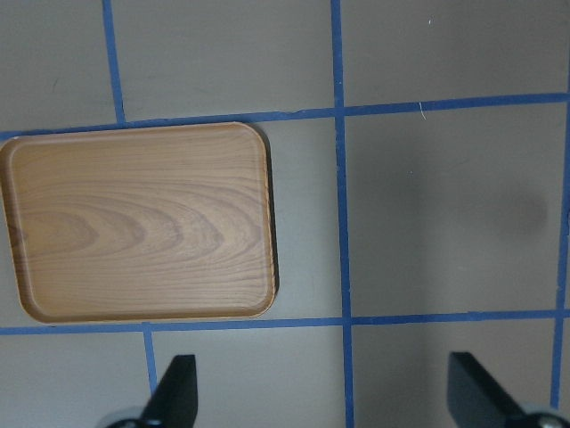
Find the depth of pixel [42, 195]. I need it in centimetres. 47.9
Find the distance between pixel [362, 185] and pixel [192, 168]. I need it in centimetres. 19.2
What's the z-distance of pixel [174, 288] from the camera in centimetres? 49.1
